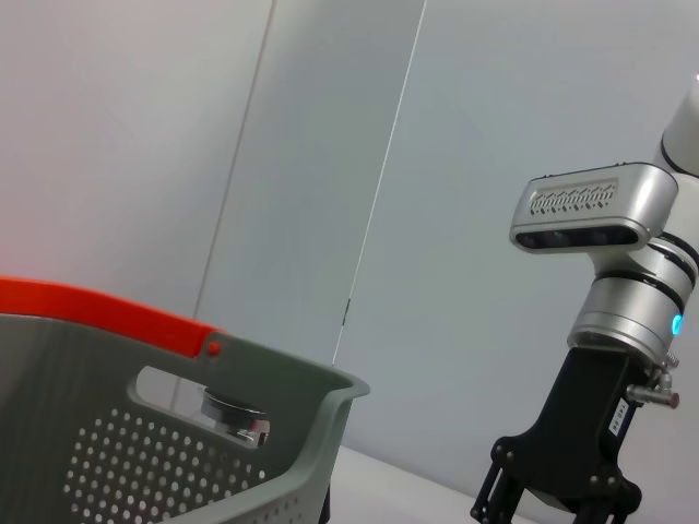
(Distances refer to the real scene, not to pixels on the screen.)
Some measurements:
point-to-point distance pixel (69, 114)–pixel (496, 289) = 0.593 m
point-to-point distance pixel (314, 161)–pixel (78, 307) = 0.390 m
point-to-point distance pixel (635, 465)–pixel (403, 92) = 0.579 m
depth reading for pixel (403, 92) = 0.964 m
